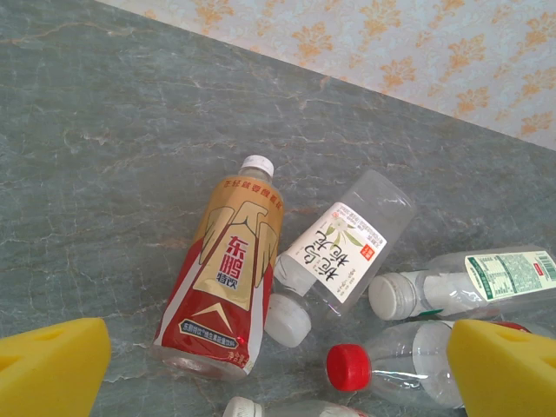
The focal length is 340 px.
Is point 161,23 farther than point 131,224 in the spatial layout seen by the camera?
Yes

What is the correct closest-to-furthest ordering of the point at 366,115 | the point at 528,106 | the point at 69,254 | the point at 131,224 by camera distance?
1. the point at 69,254
2. the point at 131,224
3. the point at 366,115
4. the point at 528,106

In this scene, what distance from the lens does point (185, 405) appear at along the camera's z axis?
9.17 inches

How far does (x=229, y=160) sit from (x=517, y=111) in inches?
20.23

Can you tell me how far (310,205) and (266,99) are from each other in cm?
15.7

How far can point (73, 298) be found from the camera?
0.798 feet

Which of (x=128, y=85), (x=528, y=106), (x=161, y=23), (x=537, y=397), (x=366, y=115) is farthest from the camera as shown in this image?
(x=528, y=106)

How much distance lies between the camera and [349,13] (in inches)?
17.36

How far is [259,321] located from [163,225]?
126 mm

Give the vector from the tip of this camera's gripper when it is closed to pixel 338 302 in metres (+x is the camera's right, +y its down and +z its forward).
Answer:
(0.048, 0.037, 0.167)

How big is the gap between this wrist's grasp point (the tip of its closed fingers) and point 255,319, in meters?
0.136

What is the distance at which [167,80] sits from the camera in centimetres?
38.8

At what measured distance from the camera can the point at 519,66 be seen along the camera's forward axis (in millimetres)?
502

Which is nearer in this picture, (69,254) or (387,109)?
(69,254)

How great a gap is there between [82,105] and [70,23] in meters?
0.128

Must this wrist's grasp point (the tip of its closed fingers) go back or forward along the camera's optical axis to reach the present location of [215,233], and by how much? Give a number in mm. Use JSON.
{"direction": "forward", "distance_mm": 144}

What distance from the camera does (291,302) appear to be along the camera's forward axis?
0.253 m

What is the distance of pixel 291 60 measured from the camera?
49.4 cm

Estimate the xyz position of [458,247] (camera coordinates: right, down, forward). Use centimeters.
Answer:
(22.3, 4.6, 41.1)

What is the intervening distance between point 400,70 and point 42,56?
45.8cm

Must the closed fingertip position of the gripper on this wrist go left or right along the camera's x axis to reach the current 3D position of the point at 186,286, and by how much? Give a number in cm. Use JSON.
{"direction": "left", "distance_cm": 5.6}

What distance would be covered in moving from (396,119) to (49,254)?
0.466m

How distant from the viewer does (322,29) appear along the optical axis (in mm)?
458

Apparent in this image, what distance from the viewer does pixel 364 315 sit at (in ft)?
1.042

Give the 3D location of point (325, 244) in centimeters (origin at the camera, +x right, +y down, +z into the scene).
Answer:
(4.3, 2.9, 28.4)

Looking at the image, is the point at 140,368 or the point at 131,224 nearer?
the point at 140,368

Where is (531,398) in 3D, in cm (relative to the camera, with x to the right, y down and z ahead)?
(5.0, 3.7, 6.6)
